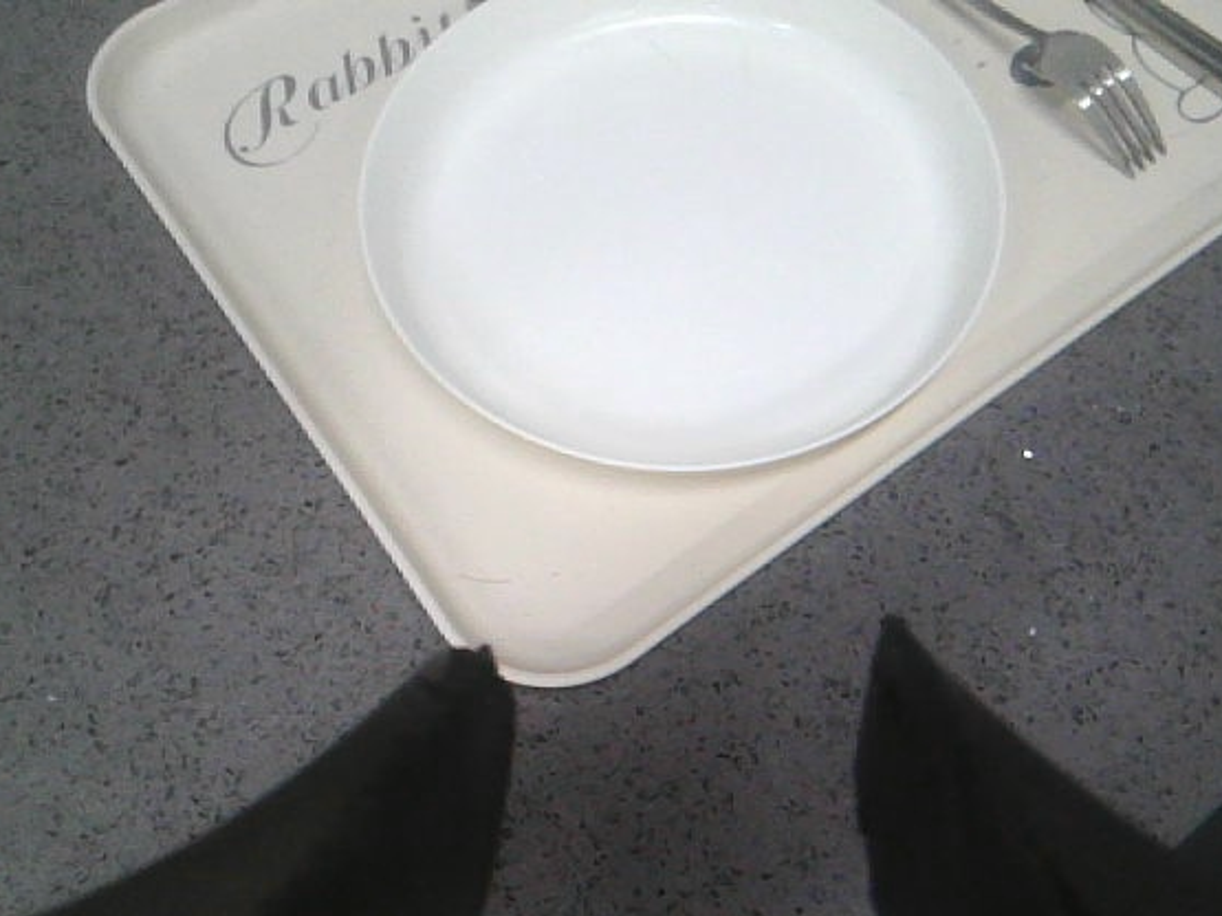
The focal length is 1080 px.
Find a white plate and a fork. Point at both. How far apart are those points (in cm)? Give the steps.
White plate: at (677, 232), depth ~ 32.8 cm
Fork: at (1064, 60), depth ~ 35.0 cm
Difference in the image plane ~ 13.8 cm
Depth difference = 35.0 - 32.8 = 2.2 cm
Straight-line distance = sqrt(difference in the image plane**2 + depth difference**2) = sqrt(13.8**2 + 2.2**2) = 14.0 cm
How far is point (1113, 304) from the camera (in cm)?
31.5
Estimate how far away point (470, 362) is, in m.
0.305
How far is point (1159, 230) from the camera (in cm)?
33.0
